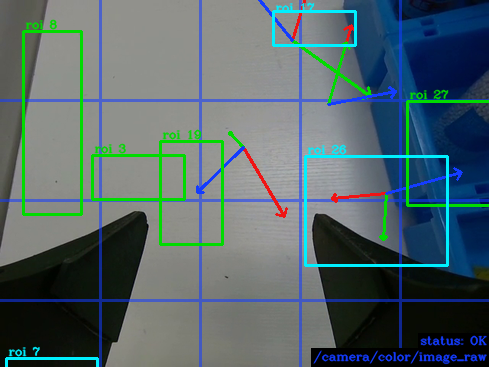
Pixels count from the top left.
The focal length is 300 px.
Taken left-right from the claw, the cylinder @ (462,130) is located 8.6in to the right.
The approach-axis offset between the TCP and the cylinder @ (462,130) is 5.5in.
